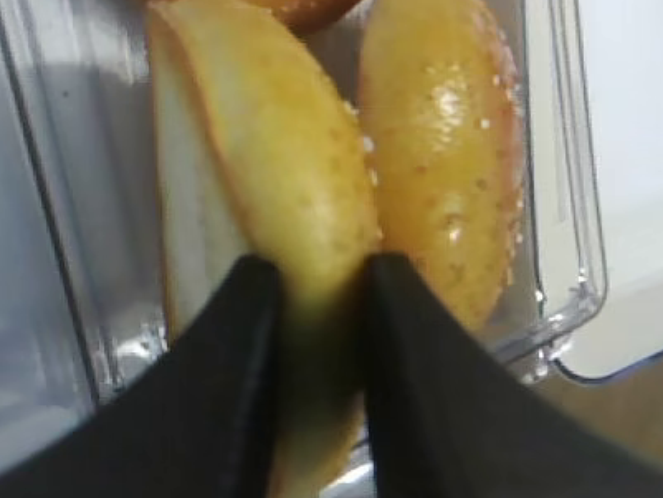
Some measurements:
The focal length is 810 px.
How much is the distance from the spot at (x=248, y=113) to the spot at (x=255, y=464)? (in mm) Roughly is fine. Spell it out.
Forty-seven millimetres.

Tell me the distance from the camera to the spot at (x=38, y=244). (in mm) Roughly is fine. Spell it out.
One hundred eighty-two millimetres.

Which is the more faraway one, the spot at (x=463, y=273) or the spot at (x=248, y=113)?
The spot at (x=463, y=273).

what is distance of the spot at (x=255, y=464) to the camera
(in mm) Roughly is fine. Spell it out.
Ninety-three millimetres.

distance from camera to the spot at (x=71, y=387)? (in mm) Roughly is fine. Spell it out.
One hundred ninety-four millimetres.

